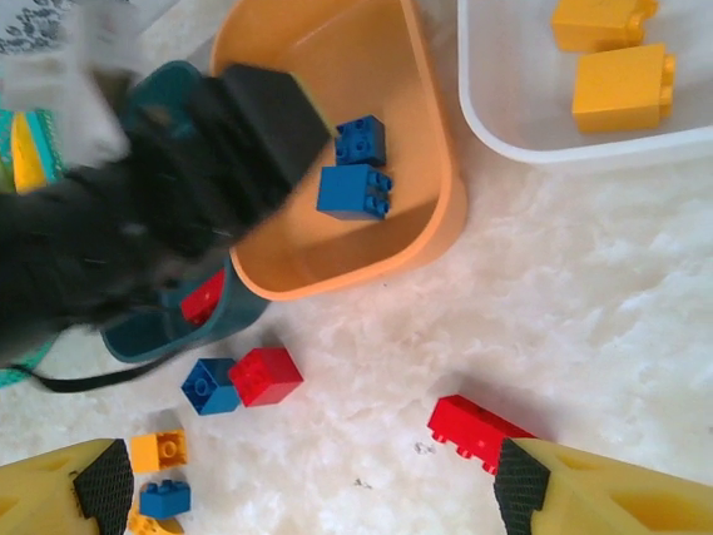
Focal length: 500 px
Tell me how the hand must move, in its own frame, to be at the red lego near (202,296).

Left: 8.9 cm, down: 11.7 cm and forward: 28.8 cm

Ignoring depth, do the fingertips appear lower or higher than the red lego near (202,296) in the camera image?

Lower

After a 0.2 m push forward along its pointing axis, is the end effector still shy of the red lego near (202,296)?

Yep

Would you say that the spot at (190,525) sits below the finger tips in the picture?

Yep

